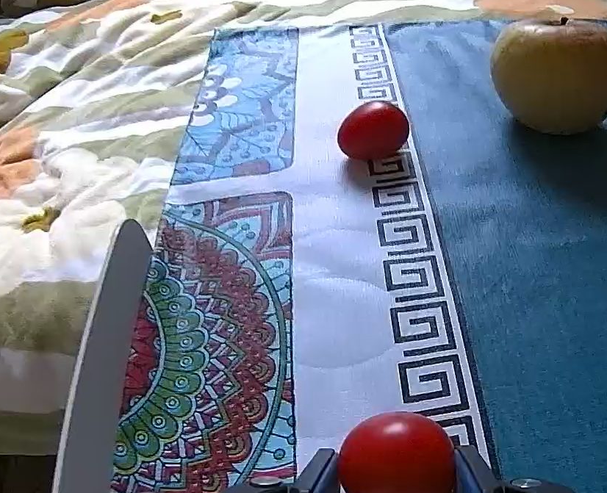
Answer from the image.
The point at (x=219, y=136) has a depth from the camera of 0.305m.
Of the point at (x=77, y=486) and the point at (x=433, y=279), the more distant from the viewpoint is the point at (x=433, y=279).
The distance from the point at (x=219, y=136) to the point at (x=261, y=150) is 0.032m.
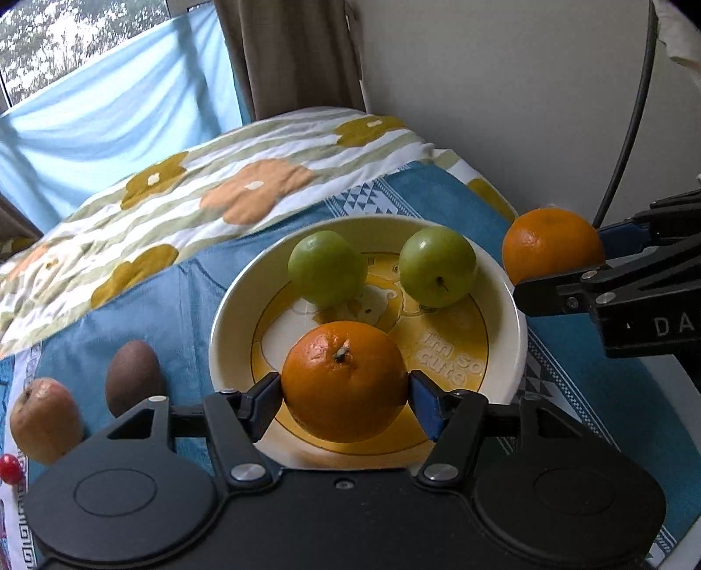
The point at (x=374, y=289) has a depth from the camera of 0.240m.
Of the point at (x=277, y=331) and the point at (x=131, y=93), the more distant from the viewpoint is the point at (x=131, y=93).
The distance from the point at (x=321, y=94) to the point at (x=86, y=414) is 1.408m.
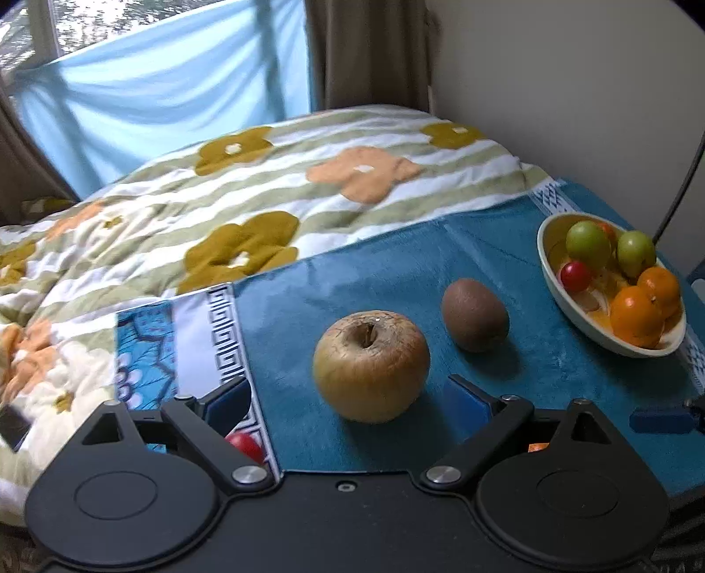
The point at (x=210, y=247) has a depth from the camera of 0.635m.
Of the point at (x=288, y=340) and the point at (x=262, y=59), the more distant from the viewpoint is the point at (x=262, y=59).
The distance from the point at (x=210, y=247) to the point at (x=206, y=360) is 0.454m.
